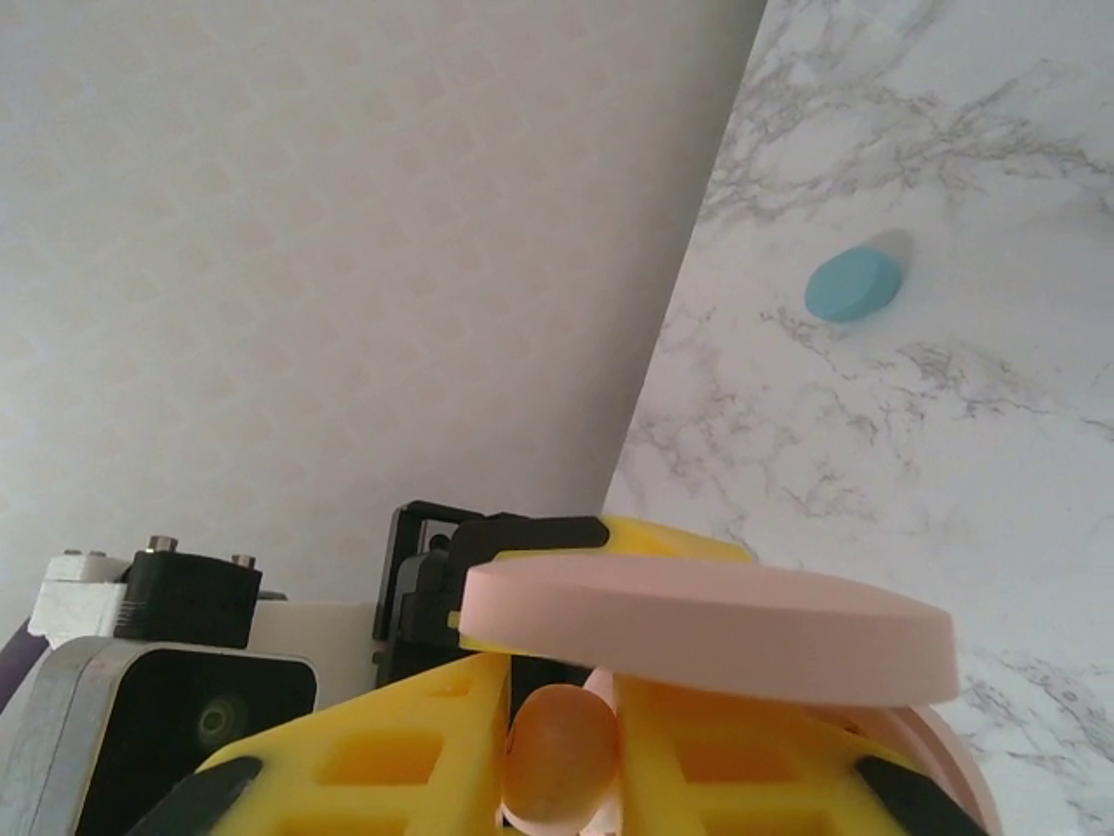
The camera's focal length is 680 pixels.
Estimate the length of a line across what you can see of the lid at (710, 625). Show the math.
True span ≈ 5.2 cm
Opposite edges: (465, 593), (955, 657)
Apparent span = √((955 - 465)² + (657 - 593)²) = 494 px
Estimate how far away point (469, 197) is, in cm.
63.9
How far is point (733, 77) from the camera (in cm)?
71.0
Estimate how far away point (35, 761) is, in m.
0.103
